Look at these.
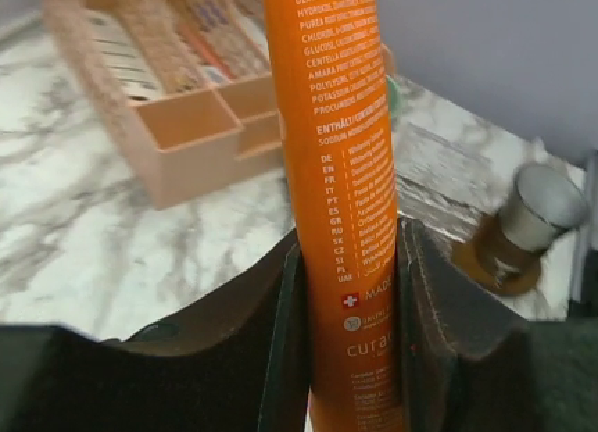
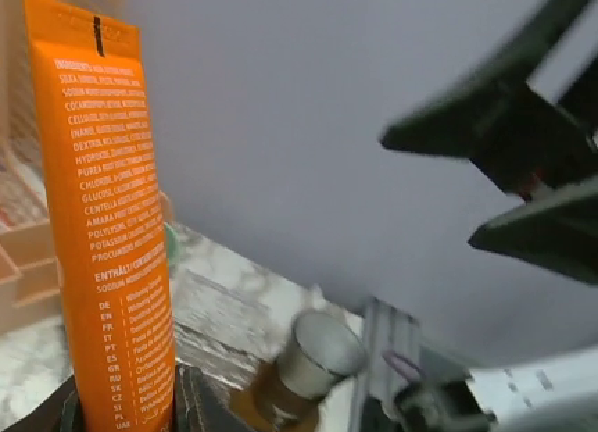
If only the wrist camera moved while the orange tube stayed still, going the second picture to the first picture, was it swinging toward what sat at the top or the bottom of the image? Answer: the bottom
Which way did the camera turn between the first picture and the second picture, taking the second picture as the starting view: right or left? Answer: left
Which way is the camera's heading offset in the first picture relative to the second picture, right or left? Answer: left
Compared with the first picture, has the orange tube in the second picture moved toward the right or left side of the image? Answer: left
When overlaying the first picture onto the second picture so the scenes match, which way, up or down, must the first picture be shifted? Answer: down
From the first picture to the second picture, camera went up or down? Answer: up
